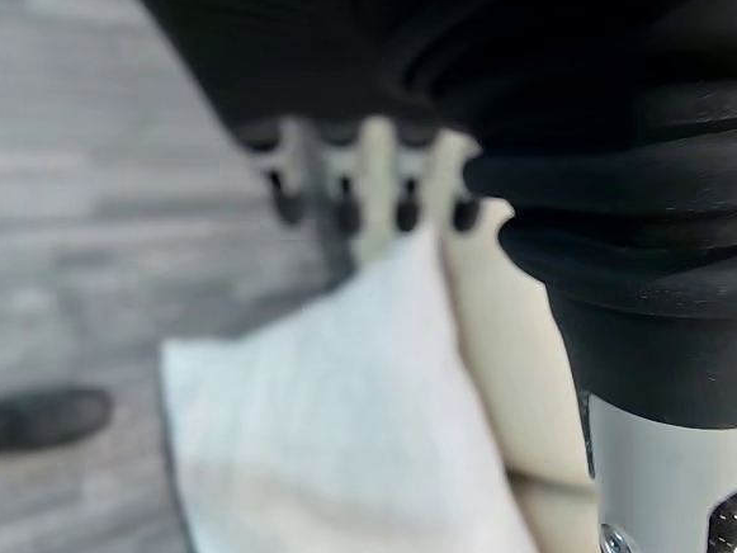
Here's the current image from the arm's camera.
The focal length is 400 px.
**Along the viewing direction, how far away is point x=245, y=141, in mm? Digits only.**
101

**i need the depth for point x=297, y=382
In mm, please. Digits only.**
451

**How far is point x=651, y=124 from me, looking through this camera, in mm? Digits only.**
57

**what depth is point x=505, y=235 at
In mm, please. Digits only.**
86

